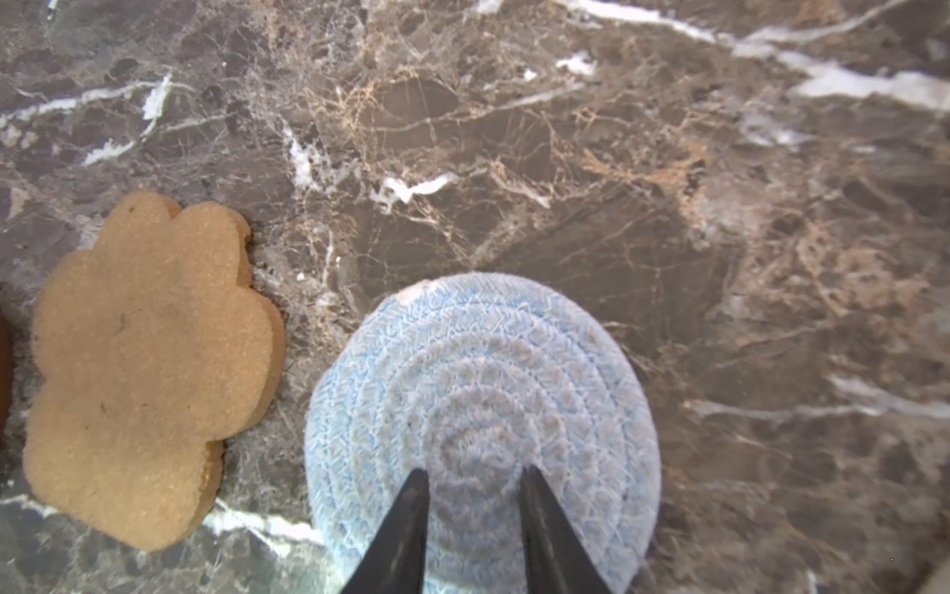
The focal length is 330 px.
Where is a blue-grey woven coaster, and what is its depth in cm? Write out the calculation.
Pixel: (483, 360)
Opposite edges: (304, 433), (656, 433)
Apparent span = 656 - 304 = 352 px
Actual span ≈ 11.0 cm
Depth = focal length * actual span / apparent span = 330 * 11.0 / 352 = 10.3 cm
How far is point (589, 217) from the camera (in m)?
0.109
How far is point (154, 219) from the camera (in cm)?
13.4
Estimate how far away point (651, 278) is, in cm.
10.3
